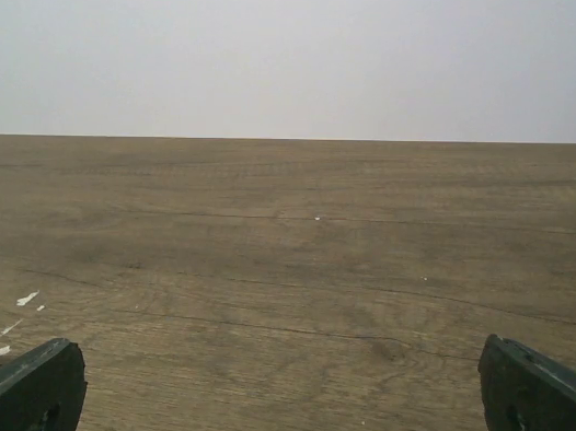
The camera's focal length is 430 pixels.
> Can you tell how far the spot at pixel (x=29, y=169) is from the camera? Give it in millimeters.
approximately 469 mm
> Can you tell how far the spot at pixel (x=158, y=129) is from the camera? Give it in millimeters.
approximately 529 mm
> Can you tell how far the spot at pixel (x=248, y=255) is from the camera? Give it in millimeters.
approximately 325 mm
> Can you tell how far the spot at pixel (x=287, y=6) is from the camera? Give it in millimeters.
approximately 434 mm
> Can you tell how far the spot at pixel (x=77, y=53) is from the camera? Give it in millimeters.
approximately 490 mm
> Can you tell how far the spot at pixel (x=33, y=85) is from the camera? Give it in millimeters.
approximately 521 mm
